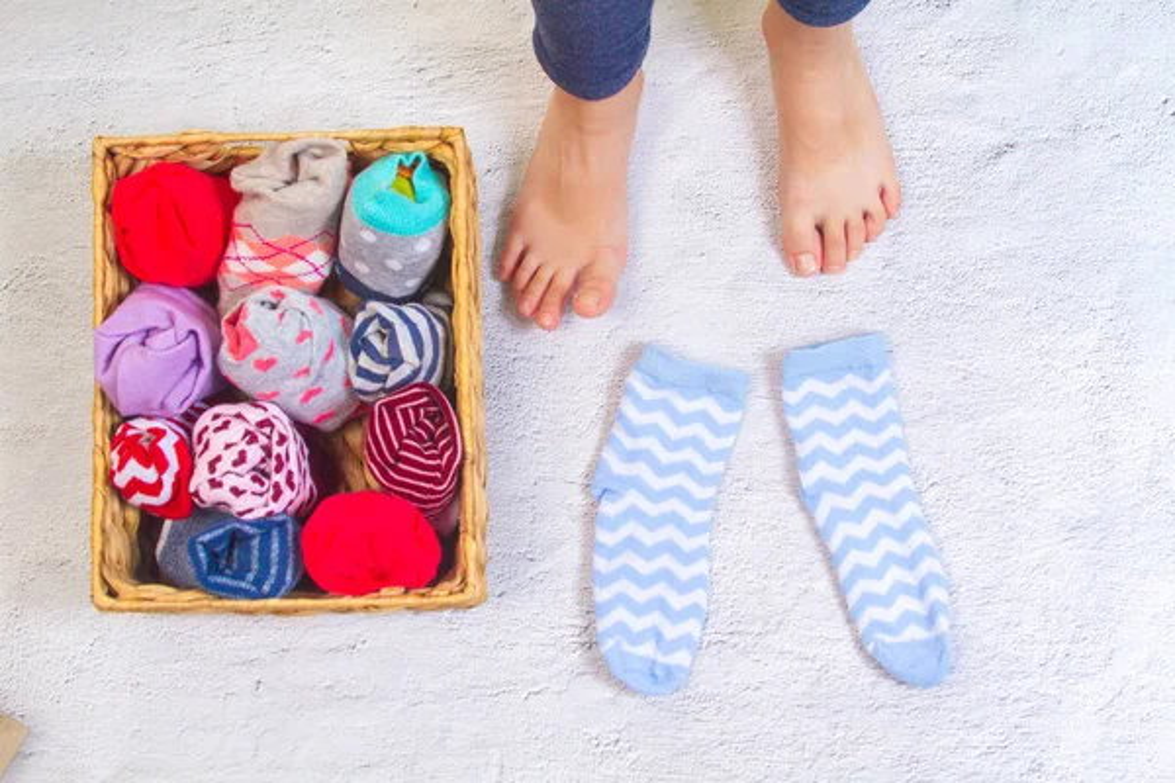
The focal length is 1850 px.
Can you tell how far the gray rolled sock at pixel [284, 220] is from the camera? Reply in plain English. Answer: Roughly 1092mm from the viewpoint.
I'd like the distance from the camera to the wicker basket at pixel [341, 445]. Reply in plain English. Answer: It's roughly 1158mm from the lens.
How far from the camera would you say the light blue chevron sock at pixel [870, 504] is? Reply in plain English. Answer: About 1159mm from the camera.
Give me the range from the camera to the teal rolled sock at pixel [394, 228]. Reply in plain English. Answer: About 1084mm.
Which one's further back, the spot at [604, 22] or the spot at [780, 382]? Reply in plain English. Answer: The spot at [780, 382] is the farther one.
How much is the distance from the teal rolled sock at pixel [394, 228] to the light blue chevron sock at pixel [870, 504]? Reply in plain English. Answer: roughly 343mm
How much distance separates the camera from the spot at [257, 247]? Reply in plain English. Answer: Estimated at 1100mm.
